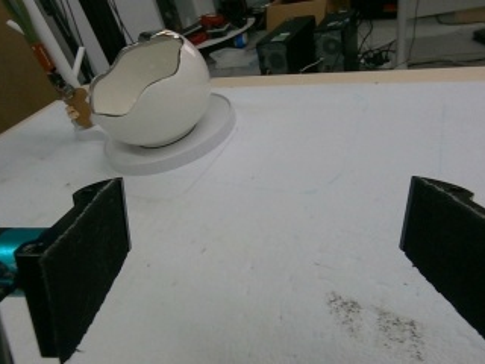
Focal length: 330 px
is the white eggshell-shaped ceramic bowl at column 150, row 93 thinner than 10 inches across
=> Yes
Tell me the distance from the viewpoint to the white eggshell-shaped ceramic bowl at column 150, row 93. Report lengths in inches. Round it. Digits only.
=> 12
